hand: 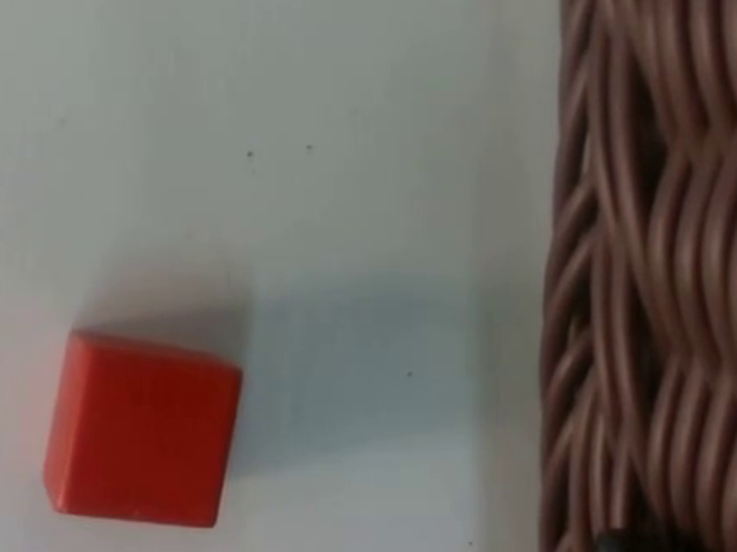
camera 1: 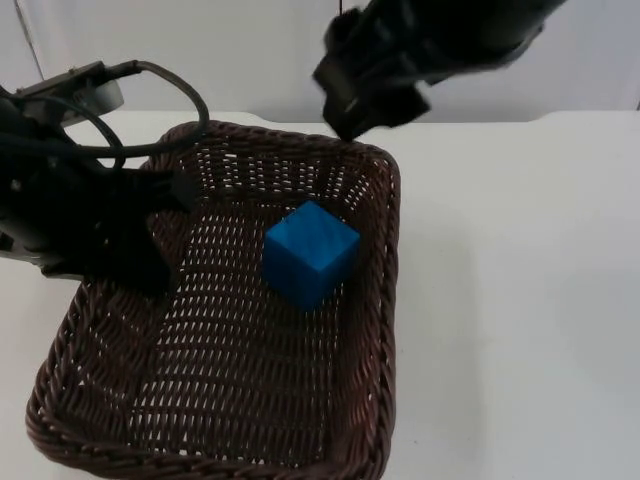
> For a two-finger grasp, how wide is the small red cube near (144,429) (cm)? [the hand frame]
3.2
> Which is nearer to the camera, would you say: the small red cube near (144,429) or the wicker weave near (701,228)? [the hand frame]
wicker weave
